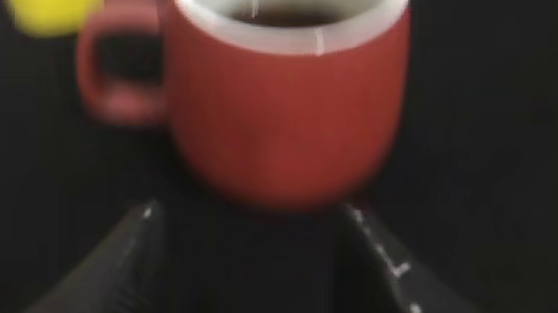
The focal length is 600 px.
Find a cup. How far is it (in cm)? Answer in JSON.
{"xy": [282, 114], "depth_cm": 18.5}
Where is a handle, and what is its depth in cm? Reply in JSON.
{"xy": [113, 100], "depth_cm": 24.1}
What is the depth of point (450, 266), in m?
0.205
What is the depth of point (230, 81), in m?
0.183
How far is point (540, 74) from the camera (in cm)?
27.2
